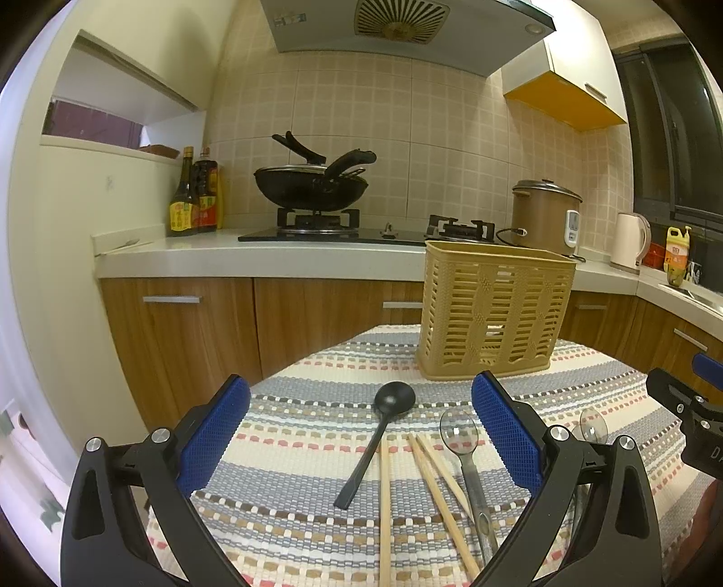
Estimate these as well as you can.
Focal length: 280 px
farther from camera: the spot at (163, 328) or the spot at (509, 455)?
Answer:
the spot at (163, 328)
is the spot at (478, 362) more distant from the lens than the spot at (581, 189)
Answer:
no
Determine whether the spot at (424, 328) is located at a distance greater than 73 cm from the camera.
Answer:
no
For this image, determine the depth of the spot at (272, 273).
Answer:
44 cm
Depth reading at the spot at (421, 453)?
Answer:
19 cm
